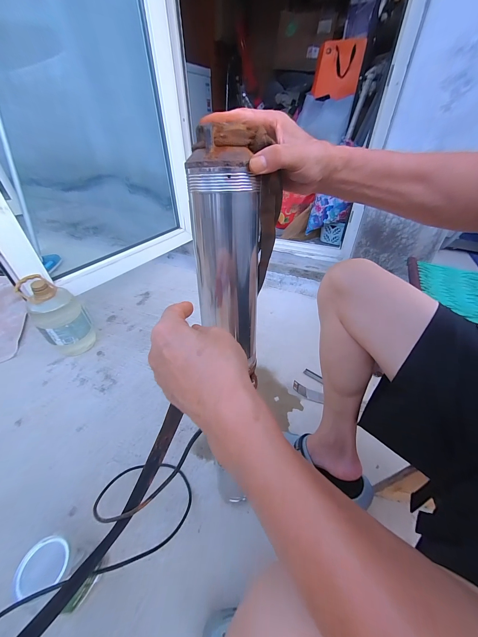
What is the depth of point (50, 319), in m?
0.797
